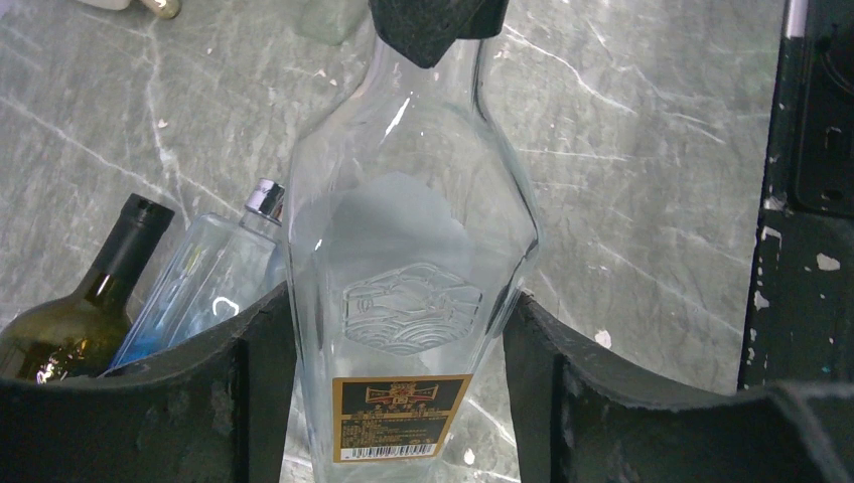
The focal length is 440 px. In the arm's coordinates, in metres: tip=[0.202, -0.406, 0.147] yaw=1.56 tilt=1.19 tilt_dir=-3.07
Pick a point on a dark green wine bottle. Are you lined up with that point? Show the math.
Dark green wine bottle: pixel (60, 341)
Going straight down, the gripper lands at: (408, 295)
Offset right in the image ≈ -0.236 m
Offset up in the image ≈ -0.010 m
Image right, in the arm's axes = (cos(yaw), sin(yaw)) = (cos(1.56), sin(1.56)) = (0.011, 1.000)
Image up, in the arm's axes = (-sin(yaw), cos(yaw)) = (-1.000, 0.011)
Move = offset right × image right + offset up × image up = -0.236 × (0.011, 1.000) + (-0.010) × (-1.000, 0.011) = (0.007, -0.236) m
New position = tip + move = (0.202, -0.406) + (0.007, -0.236) = (0.209, -0.642) m
Distance to move = √(0.007² + (-0.236)²) = 0.236 m
Lined up (within 0.02 m)? 0.236 ≥ 0.02, so no
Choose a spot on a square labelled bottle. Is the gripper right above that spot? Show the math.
Square labelled bottle: pixel (208, 286)
Going straight down, the gripper lands at: (408, 295)
Offset right in the image ≈ -0.135 m
Offset up in the image ≈ 0.021 m
Image right, in the arm's axes = (cos(yaw), sin(yaw)) = (cos(1.56), sin(1.56)) = (0.011, 1.000)
Image up, in the arm's axes = (-sin(yaw), cos(yaw)) = (-1.000, 0.011)
Move = offset right × image right + offset up × image up = -0.135 × (0.011, 1.000) + 0.021 × (-1.000, 0.011) = (-0.022, -0.135) m
New position = tip + move = (0.202, -0.406) + (-0.022, -0.135) = (0.180, -0.541) m
Distance to move = √((-0.022)² + (-0.135)²) = 0.137 m
Lined up (within 0.02 m)? 0.137 ≥ 0.02, so no
